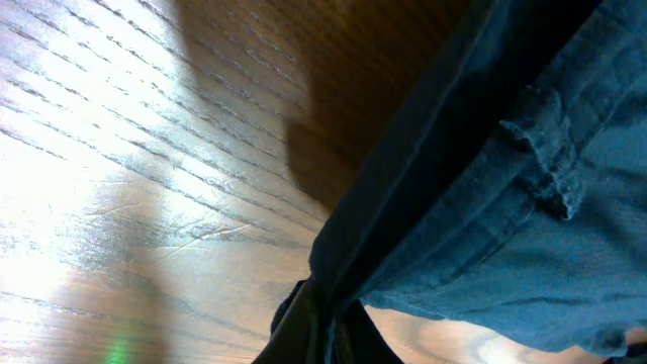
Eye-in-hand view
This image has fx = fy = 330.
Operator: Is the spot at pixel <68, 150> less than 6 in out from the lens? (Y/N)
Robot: Y
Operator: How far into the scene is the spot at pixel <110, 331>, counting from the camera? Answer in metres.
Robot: Approximately 0.156 m.
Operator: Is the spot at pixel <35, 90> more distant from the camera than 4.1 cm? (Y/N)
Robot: Y
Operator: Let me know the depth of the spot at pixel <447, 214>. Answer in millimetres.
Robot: The camera is 160 mm from the spot at pixel <447, 214>.
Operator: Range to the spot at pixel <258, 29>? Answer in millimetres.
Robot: Estimated at 93 mm.
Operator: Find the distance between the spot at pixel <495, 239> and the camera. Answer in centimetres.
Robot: Approximately 17.8 cm.
